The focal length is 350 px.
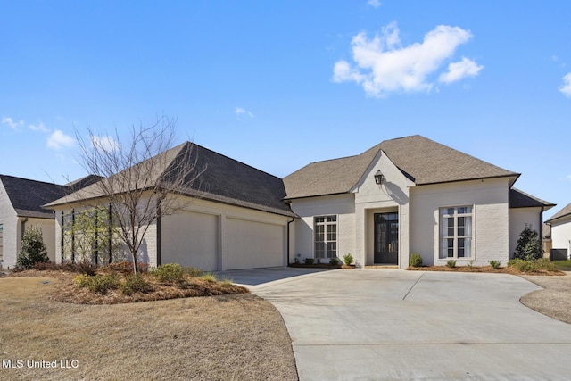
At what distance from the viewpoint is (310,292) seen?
10.6m

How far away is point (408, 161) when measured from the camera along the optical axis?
2120cm

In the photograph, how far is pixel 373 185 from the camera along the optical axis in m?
20.1

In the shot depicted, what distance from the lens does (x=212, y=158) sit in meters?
20.2

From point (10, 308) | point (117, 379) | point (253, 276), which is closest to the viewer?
point (117, 379)

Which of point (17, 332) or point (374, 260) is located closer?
point (17, 332)

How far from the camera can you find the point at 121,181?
1055 centimetres

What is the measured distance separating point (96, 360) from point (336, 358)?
3150 mm

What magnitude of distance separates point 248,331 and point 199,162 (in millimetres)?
13386

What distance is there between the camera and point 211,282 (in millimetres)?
10281

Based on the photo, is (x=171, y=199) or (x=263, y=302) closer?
(x=263, y=302)

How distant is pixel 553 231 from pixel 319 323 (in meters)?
37.2

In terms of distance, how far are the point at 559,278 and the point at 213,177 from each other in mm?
15373

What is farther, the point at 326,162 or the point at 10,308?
the point at 326,162

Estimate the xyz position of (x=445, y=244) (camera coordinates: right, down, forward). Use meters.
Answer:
(8.46, 2.88, 18.67)

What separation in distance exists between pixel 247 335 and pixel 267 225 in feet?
47.5

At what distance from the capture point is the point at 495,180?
688 inches

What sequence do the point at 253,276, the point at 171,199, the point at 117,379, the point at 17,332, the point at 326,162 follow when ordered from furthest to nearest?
the point at 326,162 → the point at 253,276 → the point at 171,199 → the point at 17,332 → the point at 117,379

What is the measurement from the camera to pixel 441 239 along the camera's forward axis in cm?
1872

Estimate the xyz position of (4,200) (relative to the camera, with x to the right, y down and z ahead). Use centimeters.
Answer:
(-1790, 62, 2247)

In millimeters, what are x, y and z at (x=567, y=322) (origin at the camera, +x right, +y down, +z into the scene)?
(5619, 2628, 7031)

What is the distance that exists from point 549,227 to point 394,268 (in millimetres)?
34991

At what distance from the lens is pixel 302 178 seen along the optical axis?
26.0 m
